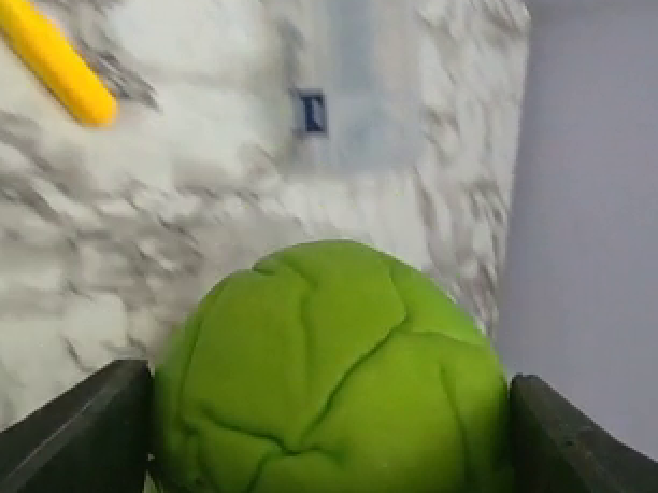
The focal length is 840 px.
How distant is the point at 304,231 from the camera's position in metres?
0.577

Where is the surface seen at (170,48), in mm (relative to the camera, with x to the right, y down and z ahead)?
(-84, -106, 460)

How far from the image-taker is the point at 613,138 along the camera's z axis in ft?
3.016

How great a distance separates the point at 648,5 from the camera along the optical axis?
3.002 ft

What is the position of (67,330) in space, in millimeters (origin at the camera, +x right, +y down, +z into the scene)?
(-124, 40, 402)

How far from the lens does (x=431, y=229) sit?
0.752 m

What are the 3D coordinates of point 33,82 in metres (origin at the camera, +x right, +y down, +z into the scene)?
(-0.132, -0.073, 0.384)

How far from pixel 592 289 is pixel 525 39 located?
0.963 feet

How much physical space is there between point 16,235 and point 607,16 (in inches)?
30.67

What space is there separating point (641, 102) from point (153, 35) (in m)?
0.636

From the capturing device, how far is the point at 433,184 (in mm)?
754

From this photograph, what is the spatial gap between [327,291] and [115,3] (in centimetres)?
32.6

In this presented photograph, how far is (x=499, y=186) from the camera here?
903mm

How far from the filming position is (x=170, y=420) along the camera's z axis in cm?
13.7

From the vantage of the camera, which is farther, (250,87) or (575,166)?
(575,166)

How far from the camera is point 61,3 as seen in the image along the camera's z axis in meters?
0.397

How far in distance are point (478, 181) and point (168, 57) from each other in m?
0.455

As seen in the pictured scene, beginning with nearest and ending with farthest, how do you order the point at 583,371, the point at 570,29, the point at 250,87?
the point at 250,87 < the point at 583,371 < the point at 570,29

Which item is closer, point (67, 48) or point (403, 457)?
point (403, 457)

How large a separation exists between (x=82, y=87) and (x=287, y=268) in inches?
10.59

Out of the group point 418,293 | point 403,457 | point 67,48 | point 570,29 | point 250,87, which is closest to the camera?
point 403,457

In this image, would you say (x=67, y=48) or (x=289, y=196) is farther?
(x=289, y=196)

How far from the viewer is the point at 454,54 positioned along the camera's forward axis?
0.790 meters
